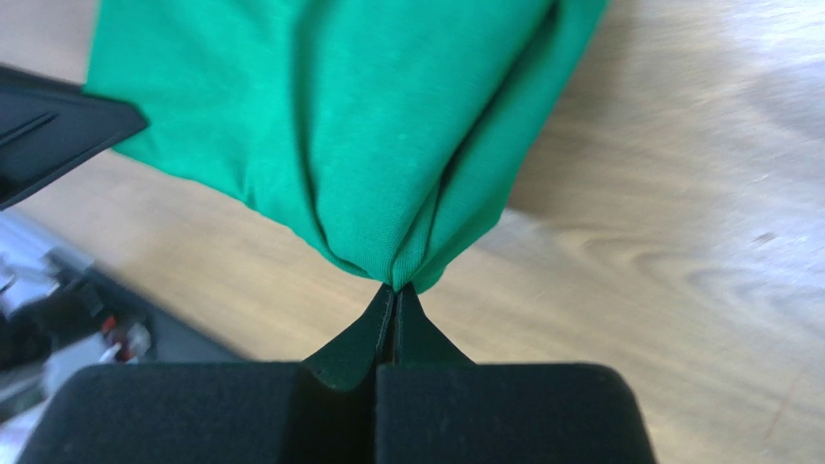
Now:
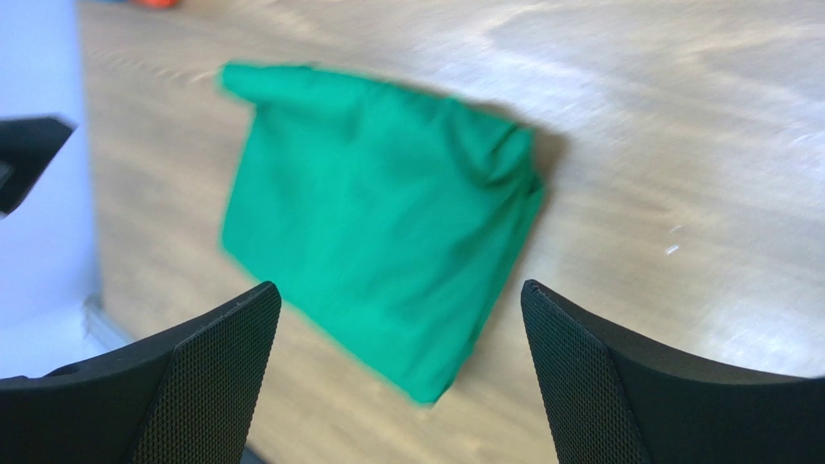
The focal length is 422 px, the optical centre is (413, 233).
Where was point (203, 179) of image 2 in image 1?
out of view
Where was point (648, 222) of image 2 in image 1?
out of view
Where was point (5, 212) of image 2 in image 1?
out of view
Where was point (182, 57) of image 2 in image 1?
out of view
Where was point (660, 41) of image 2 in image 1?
out of view
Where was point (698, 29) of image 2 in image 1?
out of view
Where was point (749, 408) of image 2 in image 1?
on the gripper
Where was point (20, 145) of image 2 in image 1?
out of view
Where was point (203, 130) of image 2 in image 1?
out of view
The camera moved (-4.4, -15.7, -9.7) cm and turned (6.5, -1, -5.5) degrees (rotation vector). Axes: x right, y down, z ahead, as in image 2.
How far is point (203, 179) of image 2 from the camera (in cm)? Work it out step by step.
Match in image 1: out of view, so can't triangulate
Depth: about 43.4 cm
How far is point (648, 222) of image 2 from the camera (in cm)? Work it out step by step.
Match in image 1: out of view, so can't triangulate
Depth: about 22.0 cm
